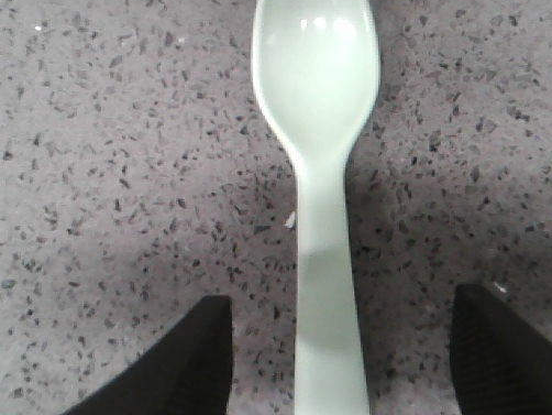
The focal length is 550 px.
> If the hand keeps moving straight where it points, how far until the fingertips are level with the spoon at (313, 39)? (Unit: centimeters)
Looks like 4.8cm.
